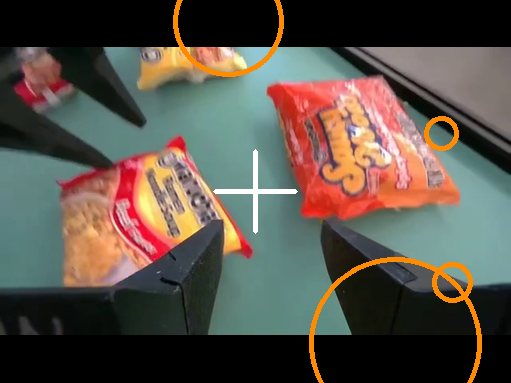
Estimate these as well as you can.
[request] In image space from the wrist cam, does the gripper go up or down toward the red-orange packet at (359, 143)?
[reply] up
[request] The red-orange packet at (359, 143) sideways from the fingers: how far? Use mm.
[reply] 69 to the right
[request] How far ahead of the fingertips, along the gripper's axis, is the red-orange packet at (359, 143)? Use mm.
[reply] 104
